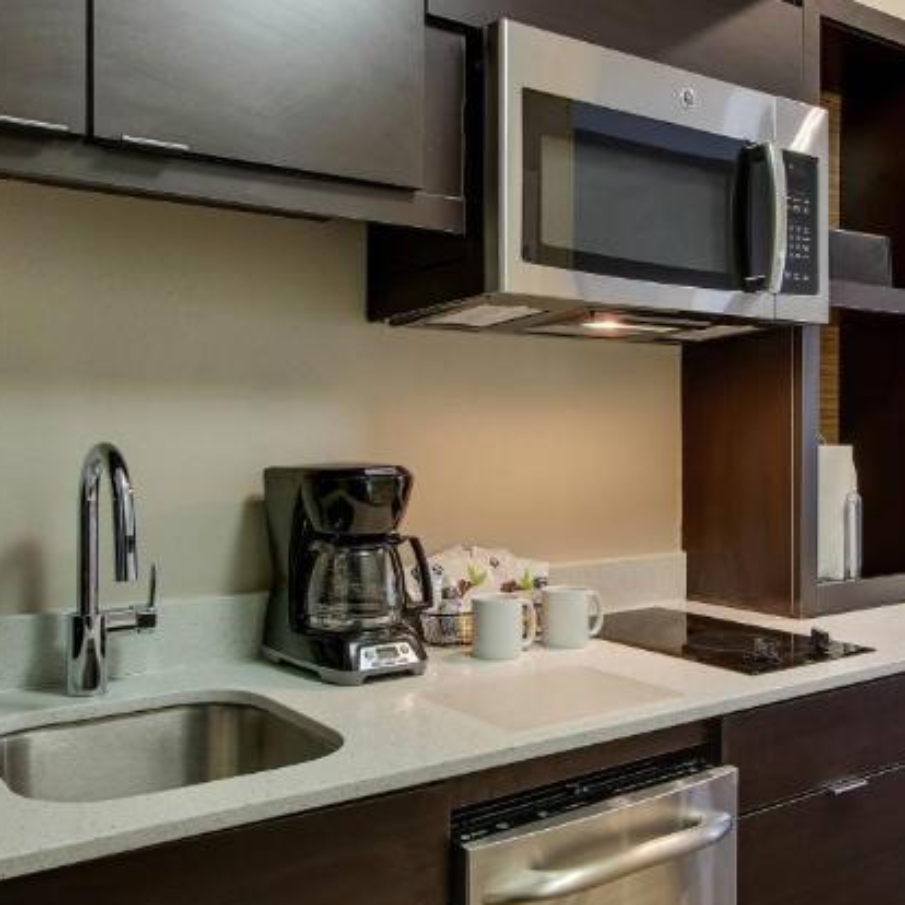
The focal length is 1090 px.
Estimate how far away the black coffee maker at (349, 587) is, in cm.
163.5
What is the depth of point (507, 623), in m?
1.771
